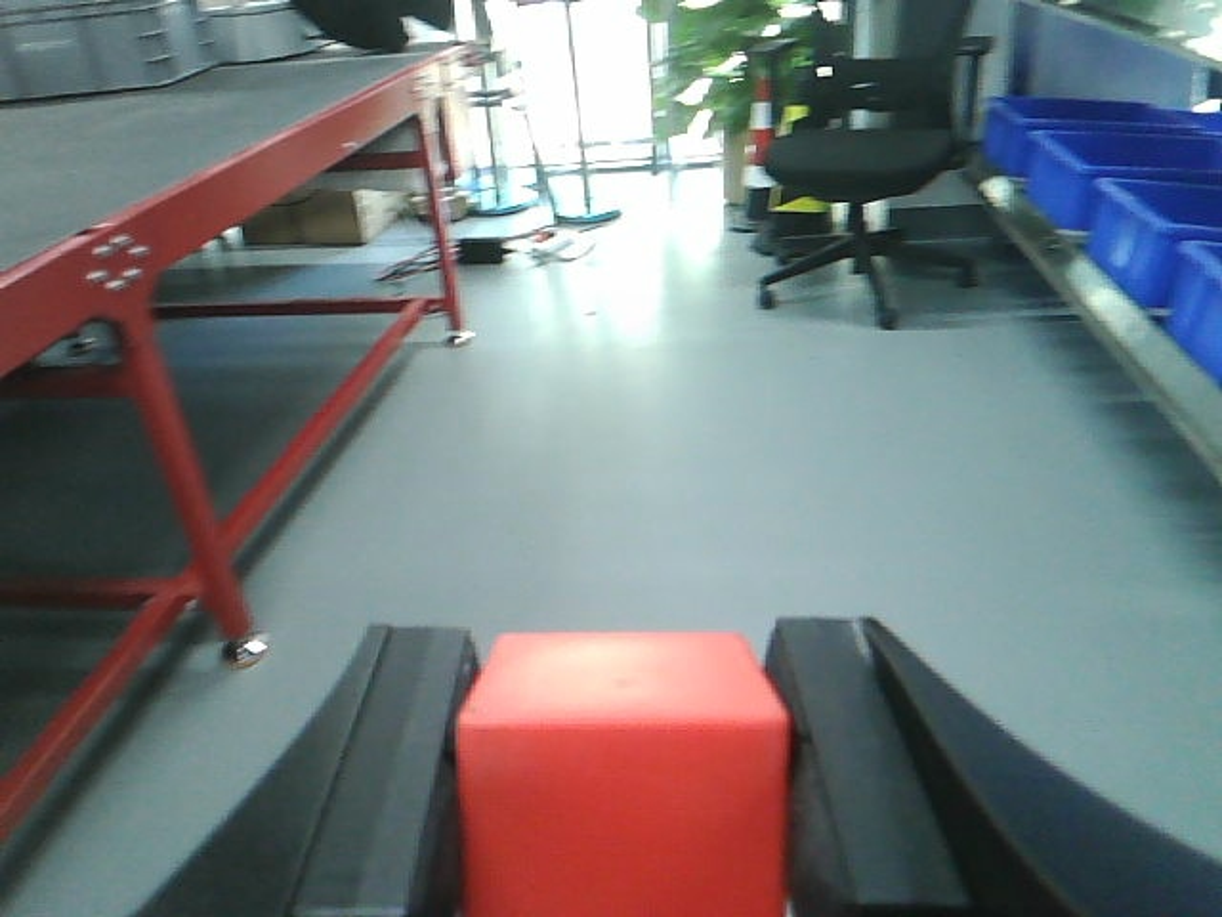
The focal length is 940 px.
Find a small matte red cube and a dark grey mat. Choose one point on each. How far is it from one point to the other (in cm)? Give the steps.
Small matte red cube: pixel (619, 784), depth ≈ 9.2 cm
Dark grey mat: pixel (182, 138), depth ≈ 182.0 cm
Offset across the image ≈ 99.7 cm
Depth offset = 182.0 - 9.2 = 172.8 cm
Distance = √(offset across the image² + depth offset²) = √(99.7² + 172.8²) = 199.5 cm
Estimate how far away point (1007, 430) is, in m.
2.080
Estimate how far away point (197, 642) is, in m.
1.701
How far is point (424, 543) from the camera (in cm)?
192.2
